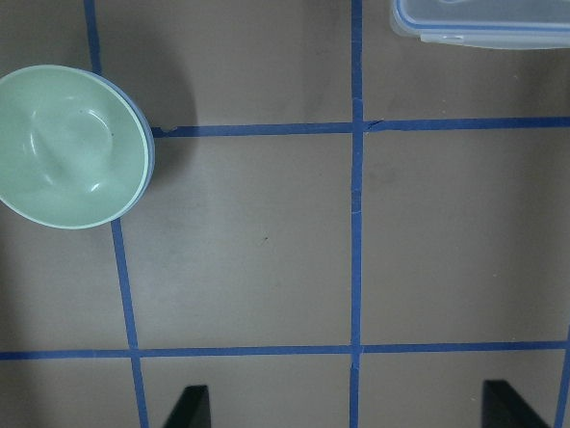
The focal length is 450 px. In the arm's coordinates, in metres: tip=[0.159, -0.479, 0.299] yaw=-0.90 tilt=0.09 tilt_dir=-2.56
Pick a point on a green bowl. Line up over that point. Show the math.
Green bowl: at (78, 142)
Where the gripper would land: (324, 228)
Error right in the image ≈ -0.236 m
Error up in the image ≈ 0.093 m
Image right, in the arm's axes = (cos(yaw), sin(yaw)) = (cos(-0.90), sin(-0.90)) = (0.622, -0.783)
Image up, in the arm's axes = (-sin(yaw), cos(yaw)) = (0.783, 0.622)
Move = error right · image right + error up · image up = -0.236 · (0.622, -0.783) + 0.093 · (0.783, 0.622) = (-0.074, 0.243) m
Target = tip + move = (0.159, -0.479) + (-0.074, 0.243) = (0.085, -0.236) m
Distance to move = √((-0.074)² + 0.243²) = 0.254 m
Lined up before the move (within 0.02 m)? 0.254 ≥ 0.02, so no
